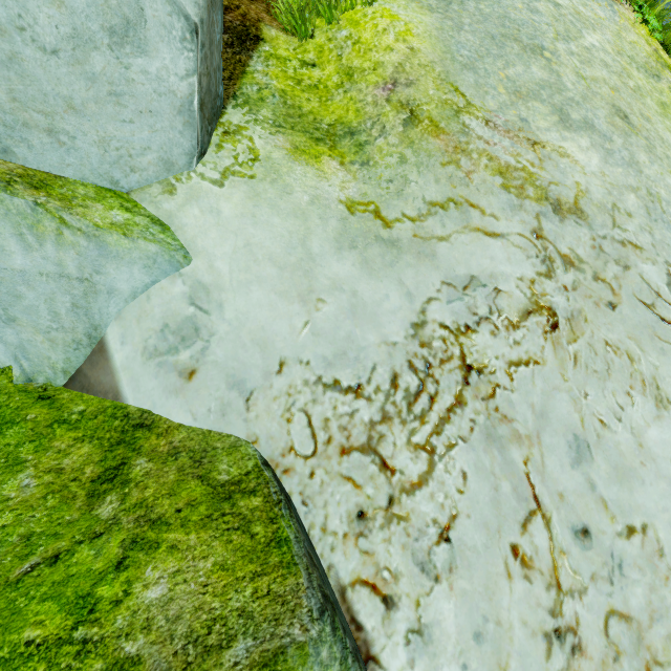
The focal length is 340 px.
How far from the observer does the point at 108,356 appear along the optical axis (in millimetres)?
1796

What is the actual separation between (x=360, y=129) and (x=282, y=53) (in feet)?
2.90

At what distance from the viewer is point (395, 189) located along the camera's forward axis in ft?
7.55

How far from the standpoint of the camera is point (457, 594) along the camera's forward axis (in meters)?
1.69

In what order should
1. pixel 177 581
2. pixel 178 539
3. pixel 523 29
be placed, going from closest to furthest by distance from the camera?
pixel 177 581 < pixel 178 539 < pixel 523 29

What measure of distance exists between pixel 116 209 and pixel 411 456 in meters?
2.08

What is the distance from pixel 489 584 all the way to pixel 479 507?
0.35 m

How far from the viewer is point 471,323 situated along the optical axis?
6.89 ft

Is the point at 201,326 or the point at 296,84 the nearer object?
the point at 201,326

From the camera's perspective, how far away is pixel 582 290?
225cm

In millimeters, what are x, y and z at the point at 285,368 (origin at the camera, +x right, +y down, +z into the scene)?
(-278, 185, 1876)

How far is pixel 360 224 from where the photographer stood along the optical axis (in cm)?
220

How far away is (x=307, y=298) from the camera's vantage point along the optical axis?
197 cm

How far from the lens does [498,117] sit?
257 centimetres

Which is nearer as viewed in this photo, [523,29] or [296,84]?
[296,84]

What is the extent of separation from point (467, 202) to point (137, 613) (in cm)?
270

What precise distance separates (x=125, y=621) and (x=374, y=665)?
1156mm

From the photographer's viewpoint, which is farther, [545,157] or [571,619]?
[545,157]

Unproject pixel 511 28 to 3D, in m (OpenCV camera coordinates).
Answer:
(1.58, -2.75, 3.01)

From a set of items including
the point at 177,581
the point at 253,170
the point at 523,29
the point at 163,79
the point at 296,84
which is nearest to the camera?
the point at 177,581

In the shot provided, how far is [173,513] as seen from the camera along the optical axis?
4.62 ft

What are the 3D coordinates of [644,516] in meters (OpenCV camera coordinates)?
(1.78, 1.04, 1.94)

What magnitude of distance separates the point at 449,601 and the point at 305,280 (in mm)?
1842
